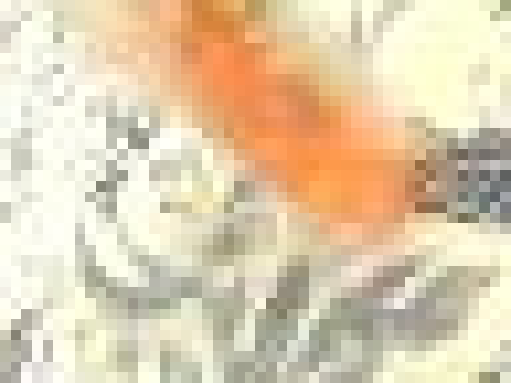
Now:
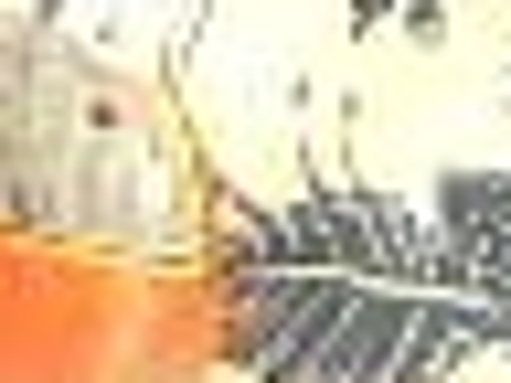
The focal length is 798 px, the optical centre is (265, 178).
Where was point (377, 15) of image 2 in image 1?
out of view
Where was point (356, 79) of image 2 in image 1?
out of view
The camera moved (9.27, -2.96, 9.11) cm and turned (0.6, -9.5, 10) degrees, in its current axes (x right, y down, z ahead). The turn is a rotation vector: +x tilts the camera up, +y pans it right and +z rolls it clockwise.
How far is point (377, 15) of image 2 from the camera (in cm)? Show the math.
Match in image 1: out of view, so can't triangulate
Estimated depth ≈ 13.0 cm
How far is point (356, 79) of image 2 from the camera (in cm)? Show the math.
Match in image 1: out of view, so can't triangulate
Estimated depth ≈ 12.9 cm
